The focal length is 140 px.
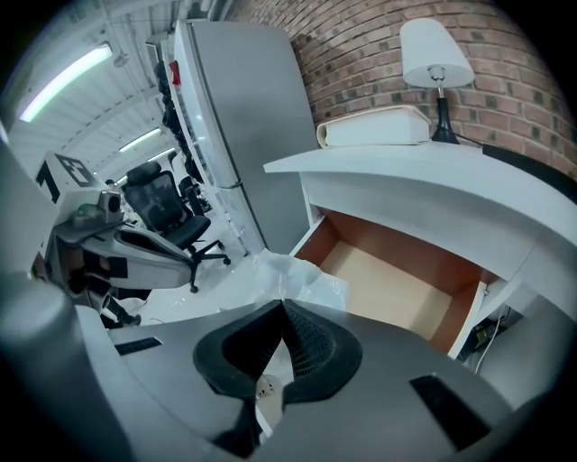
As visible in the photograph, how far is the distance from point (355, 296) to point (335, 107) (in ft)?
2.68

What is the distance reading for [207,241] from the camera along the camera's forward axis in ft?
5.26

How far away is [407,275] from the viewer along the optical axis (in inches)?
8.16

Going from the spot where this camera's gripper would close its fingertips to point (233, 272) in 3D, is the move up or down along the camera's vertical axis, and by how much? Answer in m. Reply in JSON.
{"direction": "down", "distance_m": 0.290}

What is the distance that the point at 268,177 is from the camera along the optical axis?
590mm

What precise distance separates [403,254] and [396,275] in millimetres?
49

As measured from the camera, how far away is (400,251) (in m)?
0.20

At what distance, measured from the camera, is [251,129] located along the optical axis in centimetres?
47.1

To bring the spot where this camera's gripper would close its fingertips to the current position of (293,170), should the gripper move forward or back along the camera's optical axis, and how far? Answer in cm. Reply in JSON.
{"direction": "forward", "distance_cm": 4.9}

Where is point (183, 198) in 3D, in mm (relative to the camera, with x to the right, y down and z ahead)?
(-1046, -342, 1157)

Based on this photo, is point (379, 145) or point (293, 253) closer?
point (379, 145)

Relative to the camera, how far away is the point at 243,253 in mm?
1214

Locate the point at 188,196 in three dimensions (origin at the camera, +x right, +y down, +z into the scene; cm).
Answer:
(-85.7, -31.1, 101.5)

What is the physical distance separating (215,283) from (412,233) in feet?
4.13

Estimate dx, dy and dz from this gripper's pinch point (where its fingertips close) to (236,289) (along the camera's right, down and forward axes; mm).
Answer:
(-380, 380, 849)

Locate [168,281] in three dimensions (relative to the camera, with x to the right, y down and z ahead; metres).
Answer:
(-0.111, 0.045, 0.099)

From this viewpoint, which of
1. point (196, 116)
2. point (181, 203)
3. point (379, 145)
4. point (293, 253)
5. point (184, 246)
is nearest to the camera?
point (379, 145)

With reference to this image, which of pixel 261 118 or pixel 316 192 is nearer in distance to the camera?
pixel 316 192

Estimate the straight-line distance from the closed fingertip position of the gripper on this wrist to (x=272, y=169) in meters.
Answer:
0.18

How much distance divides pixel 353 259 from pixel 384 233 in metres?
0.10

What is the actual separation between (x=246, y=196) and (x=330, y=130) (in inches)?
17.58

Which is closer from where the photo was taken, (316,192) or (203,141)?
(316,192)

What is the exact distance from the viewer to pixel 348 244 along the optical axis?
31.6cm

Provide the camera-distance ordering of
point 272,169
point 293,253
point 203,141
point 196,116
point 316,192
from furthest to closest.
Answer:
point 203,141, point 196,116, point 293,253, point 316,192, point 272,169

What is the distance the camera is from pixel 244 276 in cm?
103.9

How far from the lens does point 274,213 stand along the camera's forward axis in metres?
0.67

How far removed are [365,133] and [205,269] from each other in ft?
4.87
